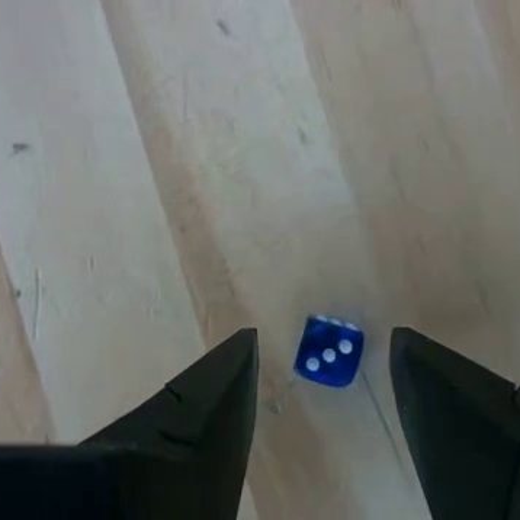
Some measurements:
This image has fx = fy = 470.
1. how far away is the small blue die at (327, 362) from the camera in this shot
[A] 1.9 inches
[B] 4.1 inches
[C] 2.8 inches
B
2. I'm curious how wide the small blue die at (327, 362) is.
0.5 inches.
